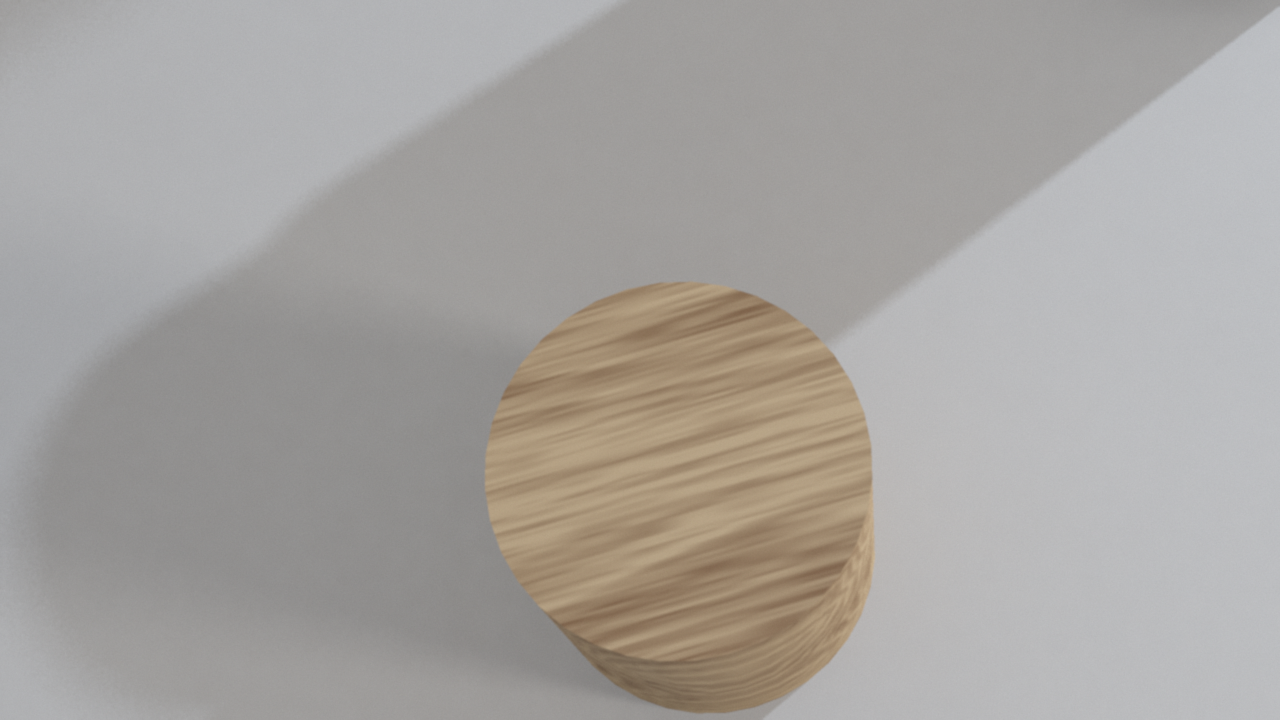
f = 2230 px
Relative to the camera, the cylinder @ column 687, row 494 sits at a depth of 289 mm.
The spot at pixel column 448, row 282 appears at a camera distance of 359 mm.
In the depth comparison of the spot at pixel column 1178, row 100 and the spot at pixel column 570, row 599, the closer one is the spot at pixel column 570, row 599.
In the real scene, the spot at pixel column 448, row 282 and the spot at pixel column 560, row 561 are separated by 83 mm, point to point.
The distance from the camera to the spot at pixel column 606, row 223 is 359 mm.
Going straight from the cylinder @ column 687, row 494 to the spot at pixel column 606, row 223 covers 81 mm.
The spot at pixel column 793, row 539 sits 286 mm from the camera.
